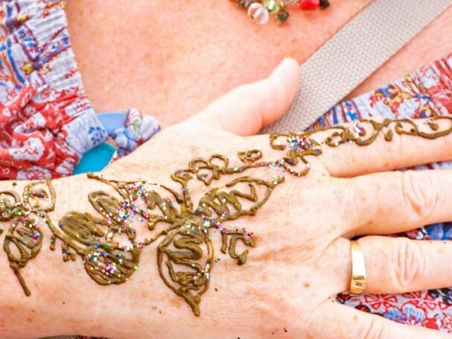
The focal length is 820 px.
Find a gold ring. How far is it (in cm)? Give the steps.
Pixel: (357, 270)
Edges: (356, 241), (358, 294)
Size in the image = sqrt((358 - 356)^2 + (294 - 241)^2) = 53 px
Actual size: about 2.0 cm
Distance = focal length * actual size / size in the image = 820 * 2.0 / 53 = 30.9 cm
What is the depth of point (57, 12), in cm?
33.4
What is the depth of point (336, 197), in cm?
30.1
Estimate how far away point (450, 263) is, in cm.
29.7
